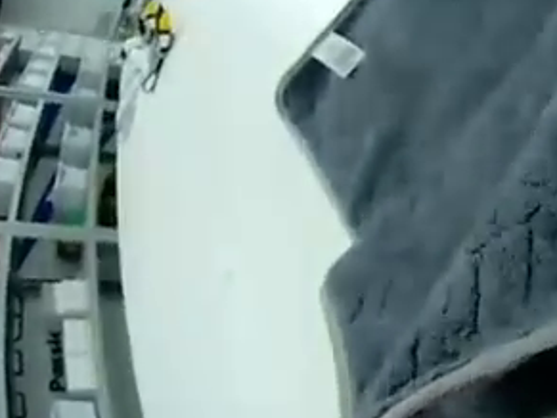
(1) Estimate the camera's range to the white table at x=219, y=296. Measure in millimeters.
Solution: 521 mm
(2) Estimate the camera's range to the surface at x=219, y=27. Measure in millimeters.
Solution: 697 mm
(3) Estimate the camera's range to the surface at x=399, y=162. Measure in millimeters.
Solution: 285 mm
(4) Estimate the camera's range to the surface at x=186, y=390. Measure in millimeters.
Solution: 599 mm
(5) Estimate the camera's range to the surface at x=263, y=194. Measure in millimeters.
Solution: 455 mm
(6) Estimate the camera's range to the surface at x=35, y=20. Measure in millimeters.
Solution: 4321 mm
